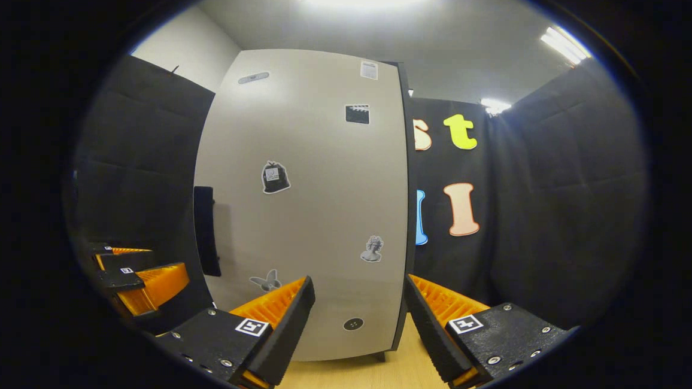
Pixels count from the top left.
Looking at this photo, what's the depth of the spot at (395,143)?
31.7 cm
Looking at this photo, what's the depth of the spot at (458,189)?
84.5 cm
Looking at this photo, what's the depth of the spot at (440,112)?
98.7 cm
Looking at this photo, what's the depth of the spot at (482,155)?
86.1 cm
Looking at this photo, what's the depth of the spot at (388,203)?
30.3 cm
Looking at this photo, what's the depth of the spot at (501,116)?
78.0 cm
